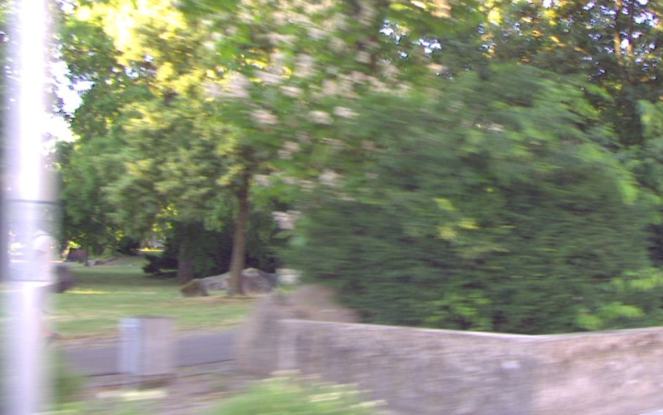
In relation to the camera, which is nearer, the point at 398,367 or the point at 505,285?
the point at 398,367

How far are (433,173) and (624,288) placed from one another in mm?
2491

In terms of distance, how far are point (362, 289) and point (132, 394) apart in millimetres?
2572

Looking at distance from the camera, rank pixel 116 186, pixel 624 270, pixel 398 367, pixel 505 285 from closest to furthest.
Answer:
pixel 398 367, pixel 505 285, pixel 624 270, pixel 116 186

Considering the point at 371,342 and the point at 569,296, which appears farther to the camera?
the point at 569,296

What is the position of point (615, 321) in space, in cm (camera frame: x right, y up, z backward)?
(318, -122, -794)

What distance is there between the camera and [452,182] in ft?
25.0

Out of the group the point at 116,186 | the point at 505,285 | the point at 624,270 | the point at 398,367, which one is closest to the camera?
the point at 398,367

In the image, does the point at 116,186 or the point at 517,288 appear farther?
the point at 116,186

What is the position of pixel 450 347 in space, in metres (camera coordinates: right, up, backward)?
(1.03, -1.16, -6.24)

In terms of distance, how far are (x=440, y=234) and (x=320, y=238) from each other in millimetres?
1365

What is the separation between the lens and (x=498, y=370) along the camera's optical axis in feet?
19.8

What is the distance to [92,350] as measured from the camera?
10482 mm

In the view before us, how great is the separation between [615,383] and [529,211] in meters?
1.98

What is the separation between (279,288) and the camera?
8.43 meters

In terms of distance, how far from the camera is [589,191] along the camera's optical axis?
7643mm

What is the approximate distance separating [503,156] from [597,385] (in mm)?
2411

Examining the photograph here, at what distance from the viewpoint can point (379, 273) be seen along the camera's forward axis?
302 inches

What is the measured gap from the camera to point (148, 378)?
8.30 m

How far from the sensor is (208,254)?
3517 cm

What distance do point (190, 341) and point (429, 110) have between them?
554 cm

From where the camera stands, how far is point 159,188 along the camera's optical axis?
65.7 feet

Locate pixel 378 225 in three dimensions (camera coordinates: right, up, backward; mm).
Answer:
(509, -181, -7805)
